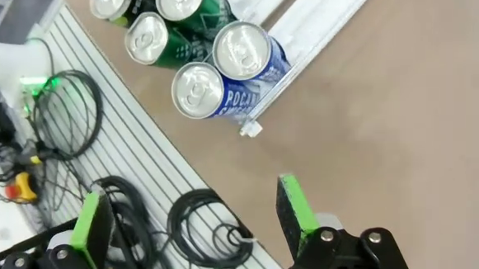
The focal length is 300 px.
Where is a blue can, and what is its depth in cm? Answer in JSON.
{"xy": [203, 93], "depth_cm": 26.2}
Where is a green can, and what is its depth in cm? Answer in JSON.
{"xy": [188, 2], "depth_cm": 26.7}
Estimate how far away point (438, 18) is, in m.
0.30
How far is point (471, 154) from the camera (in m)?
0.28
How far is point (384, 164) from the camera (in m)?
0.33
